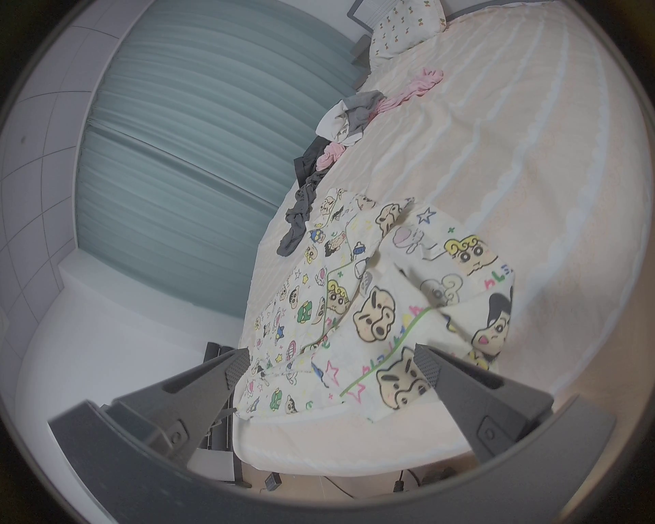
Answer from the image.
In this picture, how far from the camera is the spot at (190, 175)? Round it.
Looking through the camera, the spot at (190, 175) is about 124 centimetres away.
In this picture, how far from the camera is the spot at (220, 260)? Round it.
Looking through the camera, the spot at (220, 260) is about 179 centimetres away.
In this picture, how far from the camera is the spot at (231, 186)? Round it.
Looking through the camera, the spot at (231, 186) is about 140 centimetres away.
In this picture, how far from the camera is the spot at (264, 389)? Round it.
Looking through the camera, the spot at (264, 389) is about 32 centimetres away.
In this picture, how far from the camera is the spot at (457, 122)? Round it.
Looking through the camera, the spot at (457, 122) is about 18 centimetres away.
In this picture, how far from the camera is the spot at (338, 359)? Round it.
Looking through the camera, the spot at (338, 359) is about 16 centimetres away.
